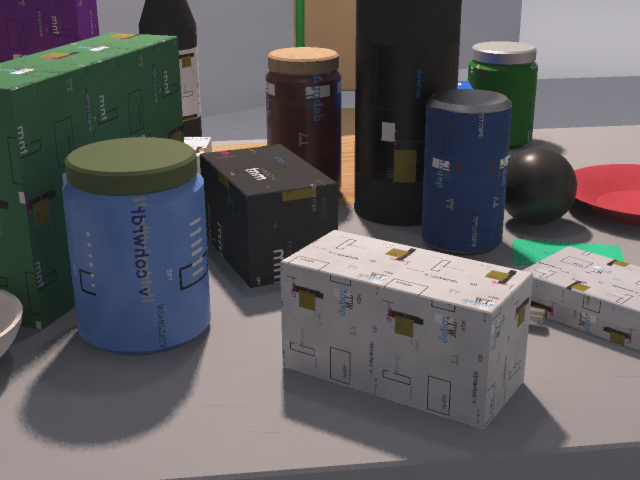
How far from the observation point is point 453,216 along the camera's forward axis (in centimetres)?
72.1

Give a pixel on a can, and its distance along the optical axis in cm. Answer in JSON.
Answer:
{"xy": [465, 170], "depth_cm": 70.5}

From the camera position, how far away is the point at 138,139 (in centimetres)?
60.6

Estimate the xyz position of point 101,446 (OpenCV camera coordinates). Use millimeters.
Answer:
(-117, 110, 491)

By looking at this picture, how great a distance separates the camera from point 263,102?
494.0 cm

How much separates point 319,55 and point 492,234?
229 mm

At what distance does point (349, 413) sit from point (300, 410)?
0.028 metres

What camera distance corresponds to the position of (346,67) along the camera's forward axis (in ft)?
9.469

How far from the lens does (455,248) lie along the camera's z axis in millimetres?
730

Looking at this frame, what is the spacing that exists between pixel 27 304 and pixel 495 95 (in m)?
0.383

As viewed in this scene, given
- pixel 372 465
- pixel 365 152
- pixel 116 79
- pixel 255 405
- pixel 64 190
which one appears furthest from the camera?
pixel 365 152

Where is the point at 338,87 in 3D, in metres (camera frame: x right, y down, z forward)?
(0.017, -0.138, 0.830)

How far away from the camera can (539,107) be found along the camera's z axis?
489.8cm

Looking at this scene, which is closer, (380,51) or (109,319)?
(109,319)

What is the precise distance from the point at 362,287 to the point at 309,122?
0.334 m

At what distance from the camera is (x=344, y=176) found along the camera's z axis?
929 mm

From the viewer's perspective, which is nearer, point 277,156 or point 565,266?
point 565,266

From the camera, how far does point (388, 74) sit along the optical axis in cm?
75.2
